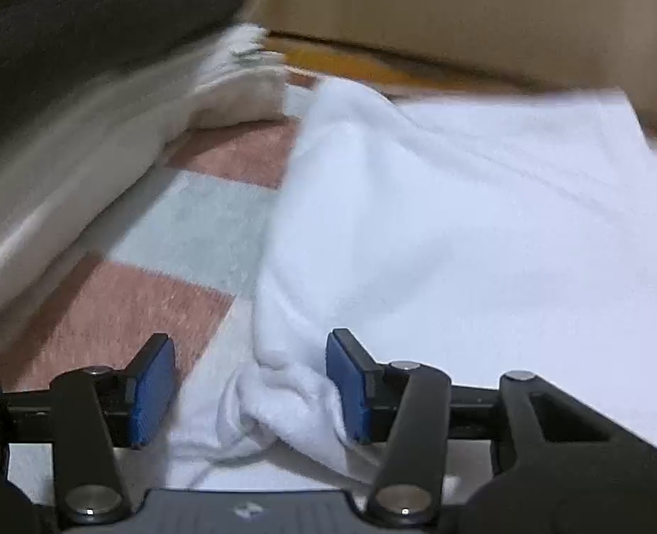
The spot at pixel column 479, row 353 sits 181 mm from the camera.
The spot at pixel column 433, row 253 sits 213 mm from the camera.
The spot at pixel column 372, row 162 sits 246 mm from the camera.
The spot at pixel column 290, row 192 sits 231 mm from the camera.
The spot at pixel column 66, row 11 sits 142 mm from the camera.
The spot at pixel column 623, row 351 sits 183 mm from the camera.
